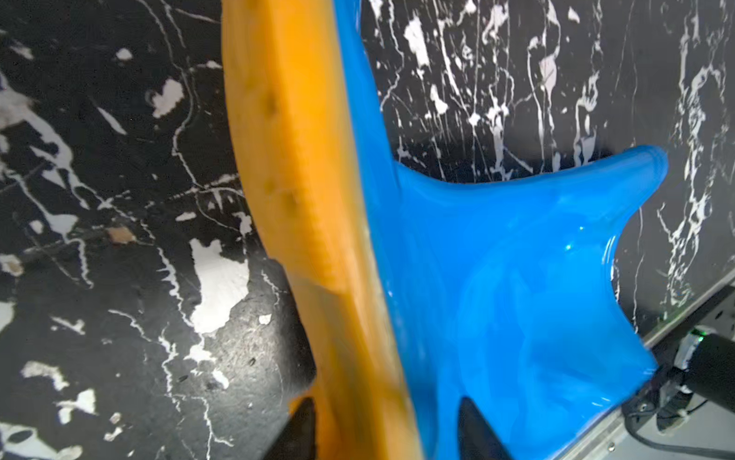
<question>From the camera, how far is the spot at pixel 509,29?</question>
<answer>0.172 meters</answer>
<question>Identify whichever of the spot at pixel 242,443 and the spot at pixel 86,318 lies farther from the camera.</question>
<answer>the spot at pixel 242,443</answer>
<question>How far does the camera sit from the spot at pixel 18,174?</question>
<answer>0.117 meters</answer>
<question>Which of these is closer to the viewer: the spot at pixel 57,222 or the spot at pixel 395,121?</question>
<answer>the spot at pixel 57,222</answer>
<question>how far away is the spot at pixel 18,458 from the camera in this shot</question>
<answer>0.132 meters</answer>
